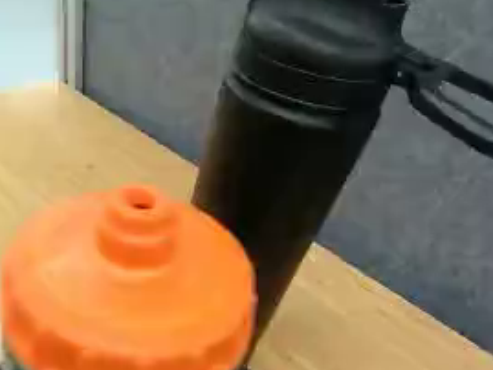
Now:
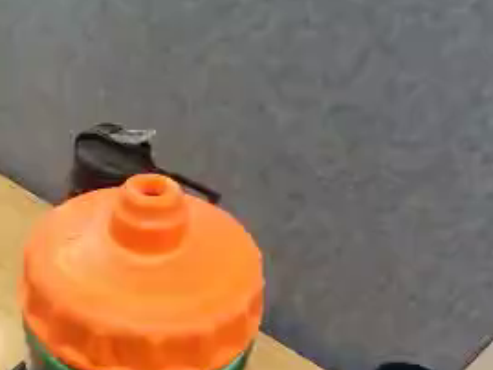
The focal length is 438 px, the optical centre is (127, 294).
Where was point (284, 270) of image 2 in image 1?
out of view
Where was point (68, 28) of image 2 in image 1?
out of view
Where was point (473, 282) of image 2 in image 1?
out of view
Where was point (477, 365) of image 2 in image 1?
out of view
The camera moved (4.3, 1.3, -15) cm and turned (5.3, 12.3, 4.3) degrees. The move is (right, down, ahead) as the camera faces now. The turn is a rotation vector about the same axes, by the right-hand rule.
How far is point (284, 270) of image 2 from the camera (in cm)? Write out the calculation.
Same point in image 1: out of view, so can't triangulate
Depth ≈ 55.4 cm
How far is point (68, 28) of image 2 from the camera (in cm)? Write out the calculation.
Same point in image 1: out of view, so can't triangulate
Depth ≈ 59.4 cm
